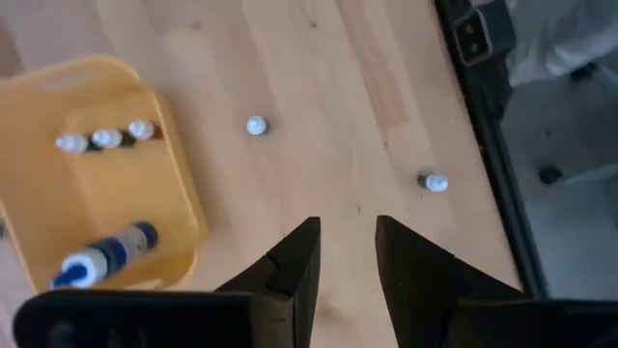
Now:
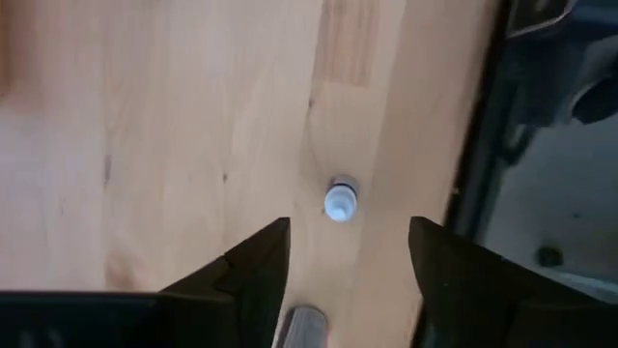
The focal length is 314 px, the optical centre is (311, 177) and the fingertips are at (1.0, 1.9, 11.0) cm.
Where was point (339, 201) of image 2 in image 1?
[437, 180]
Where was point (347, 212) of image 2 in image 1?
[446, 182]
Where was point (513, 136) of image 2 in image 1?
[492, 105]
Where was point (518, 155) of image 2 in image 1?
[501, 113]
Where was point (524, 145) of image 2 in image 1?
[502, 106]
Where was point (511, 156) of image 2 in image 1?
[497, 115]
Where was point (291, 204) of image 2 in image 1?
[402, 202]
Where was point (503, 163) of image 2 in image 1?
[495, 119]
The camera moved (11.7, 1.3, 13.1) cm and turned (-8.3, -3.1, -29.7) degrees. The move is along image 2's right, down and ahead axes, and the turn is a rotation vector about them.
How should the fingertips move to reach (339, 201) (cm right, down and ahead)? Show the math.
Match in image 1: (437, 180)
Lens distortion: small
Without the rotation = (437, 180) rotated by (8.3, 3.1, 29.7) degrees = (449, 204)
Parallax in x = 449 - 339 = 110 px
Pixels from centre = 449 - 311 = 138 px
Depth = (focal length * move right - pixels from centre * move ahead) / parallax = (314 * 11.7 - 138 * 13.1) / 110 = (3673.8 - 1807.8) / 110 = 1866 / 110 = 17.0 cm
Right of the camera = (x - centre x) * depth / focal length = (339 - 311) * 17.0 / 314 = 1.5 cm
Down from the camera = (y - centre y) * depth / focal length = (201 - 177) * 17.0 / 314 = 1.3 cm
From the fingertips = (right, down, depth) - fingertips = (1.5, 1.3, 17.0) - (1.0, 1.9, 11.0) = (0.5, -0.6, 6.0) cm
If I closed now, would that point be between the fingertips? no
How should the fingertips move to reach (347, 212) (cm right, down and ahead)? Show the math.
Match in image 1: (446, 182)
Lens distortion: small
Without the rotation = (446, 182) rotated by (8.3, 3.1, 29.7) degrees = (456, 210)
Parallax in x = 456 - 347 = 109 px
Pixels from centre = 456 - 311 = 145 px
Depth = (focal length * move right - pixels from centre * move ahead) / parallax = (314 * 11.7 - 145 * 13.1) / 109 = (3673.8 - 1899.5) / 109 = 1774.3 / 109 = 16.3 cm
Right of the camera = (x - centre x) * depth / focal length = (347 - 311) * 16.3 / 314 = 1.9 cm
Down from the camera = (y - centre y) * depth / focal length = (212 - 177) * 16.3 / 314 = 1.8 cm
From the fingertips = (right, down, depth) - fingertips = (1.9, 1.8, 16.3) - (1.0, 1.9, 11.0) = (0.9, -0.1, 5.3) cm
If I closed now, would that point be between the fingertips? no
